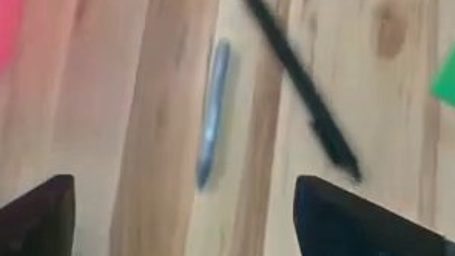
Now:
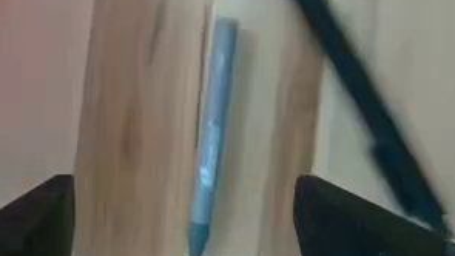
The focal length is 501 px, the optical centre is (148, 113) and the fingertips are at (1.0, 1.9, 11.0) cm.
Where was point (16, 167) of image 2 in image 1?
[90, 130]
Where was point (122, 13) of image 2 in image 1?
[160, 36]
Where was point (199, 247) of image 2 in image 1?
[203, 179]
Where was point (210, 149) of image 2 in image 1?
[212, 117]
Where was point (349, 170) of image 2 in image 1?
[299, 135]
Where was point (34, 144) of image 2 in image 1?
[103, 116]
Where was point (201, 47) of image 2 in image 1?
[207, 59]
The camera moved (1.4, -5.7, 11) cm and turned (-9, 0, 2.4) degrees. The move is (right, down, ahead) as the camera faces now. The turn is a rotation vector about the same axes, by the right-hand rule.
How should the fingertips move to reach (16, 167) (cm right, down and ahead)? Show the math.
In image 1: (90, 130)
Lens distortion: small
Without the rotation = (90, 130) rotated by (9, 0, -2.4) degrees = (89, 53)
Disparity in y = 53 - 167 = -114 px
Pixels from centre = 53 - 113 = -60 px
Depth = (focal length × move down - pixels from centre × move ahead) / disparity = (501 × (-5.7) - (-60) × 11) / (-114) = (-2855.7 - (-660)) / (-114) = -2195.7 / (-114) = 19.3 cm
Right of the camera = (x - centre x) × depth / focal length = (16 - 148) × 19.3 / 501 = -5.1 cm
Down from the camera = (y - centre y) × depth / focal length = (167 - 113) × 19.3 / 501 = 2.1 cm
Offset = (right, down, depth) - fingertips = (-5.1, 2.1, 19.3) - (1.0, 1.9, 11.0) = (-6.1, 0.2, 8.3) cm
Between the fingers? no
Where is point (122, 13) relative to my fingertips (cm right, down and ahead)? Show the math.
In image 1: (160, 36)
Lens distortion: small
Without the rotation = (160, 36) rotated by (9, 0, -2.4) degrees = (155, -48)
Disparity in y = -48 - 13 = -61 px
Pixels from centre = -48 - 113 = -161 px
Depth = (focal length × move down - pixels from centre × move ahead) / disparity = (501 × (-5.7) - (-161) × 11) / (-61) = (-2855.7 - (-1771)) / (-61) = -1084.7 / (-61) = 17.8 cm
Right of the camera = (x - centre x) × depth / focal length = (122 - 148) × 17.8 / 501 = -0.9 cm
Down from the camera = (y - centre y) × depth / focal length = (13 - 113) × 17.8 / 501 = -3.6 cm
Offset = (right, down, depth) - fingertips = (-0.9, -3.6, 17.8) - (1.0, 1.9, 11.0) = (-1.9, -5.5, 6.8) cm
Between the fingers? no
